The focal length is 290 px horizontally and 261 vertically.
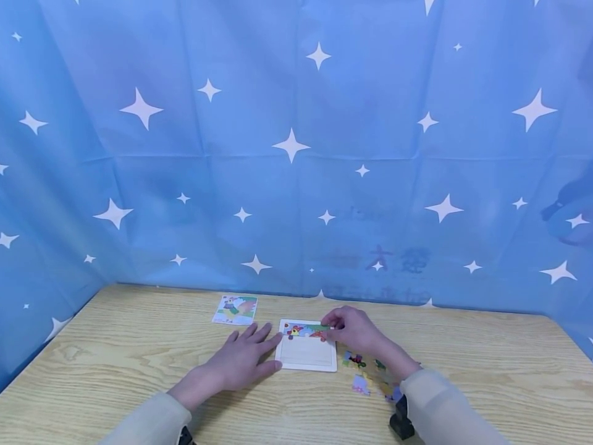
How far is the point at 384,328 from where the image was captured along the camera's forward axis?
580mm

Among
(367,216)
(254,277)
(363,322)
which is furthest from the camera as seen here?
(254,277)

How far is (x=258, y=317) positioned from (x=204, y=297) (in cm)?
13.3

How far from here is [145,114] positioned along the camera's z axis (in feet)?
1.498

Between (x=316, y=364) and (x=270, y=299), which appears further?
(x=270, y=299)

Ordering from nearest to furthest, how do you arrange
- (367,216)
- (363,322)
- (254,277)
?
(363,322) < (367,216) < (254,277)

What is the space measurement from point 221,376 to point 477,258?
1.699 ft

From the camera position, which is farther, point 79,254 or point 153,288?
point 153,288

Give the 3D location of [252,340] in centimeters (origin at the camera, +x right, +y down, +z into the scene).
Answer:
(-7.7, 22.9, 51.3)

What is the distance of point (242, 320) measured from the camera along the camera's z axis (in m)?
0.587

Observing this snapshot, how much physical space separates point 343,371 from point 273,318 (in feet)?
0.580

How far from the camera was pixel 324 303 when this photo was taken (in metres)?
0.641

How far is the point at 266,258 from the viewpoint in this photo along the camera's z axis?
59.9 cm

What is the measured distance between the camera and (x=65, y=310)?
585 millimetres

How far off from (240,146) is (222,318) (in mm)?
374

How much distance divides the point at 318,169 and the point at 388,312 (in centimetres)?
37.6

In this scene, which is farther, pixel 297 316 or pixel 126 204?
pixel 297 316

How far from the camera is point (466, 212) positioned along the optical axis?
0.525 m

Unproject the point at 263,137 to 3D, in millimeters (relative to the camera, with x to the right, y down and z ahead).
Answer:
(-55, -158, 491)

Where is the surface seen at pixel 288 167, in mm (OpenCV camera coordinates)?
(-14, -109, 517)

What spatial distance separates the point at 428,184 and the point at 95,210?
578 millimetres

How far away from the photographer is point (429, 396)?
363 mm

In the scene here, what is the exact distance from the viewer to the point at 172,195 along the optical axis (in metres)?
0.537
